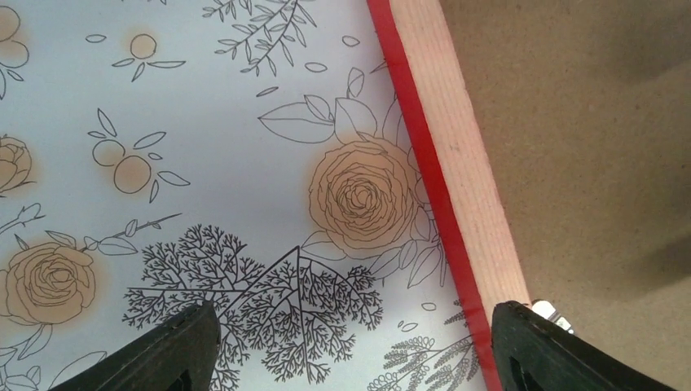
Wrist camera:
Q1. Estimate the real-world distance between the surface at (458, 101) and the surface at (587, 136). [inches]
A1. Roughly 2.0 in

Q2. distance the surface at (199, 139) and the surface at (155, 191)
[inches]
A2. Roughly 0.9 in

Q3. The surface at (155, 191) is less than 2 in from camera, true?
A3. No

Q4. If I'm looking through this camera, how far away is the surface at (363, 267)? [inches]
A4. Roughly 4.9 in

Q5. The surface at (363, 267) from the surface at (392, 264), distance? [inches]
A5. Roughly 0.4 in

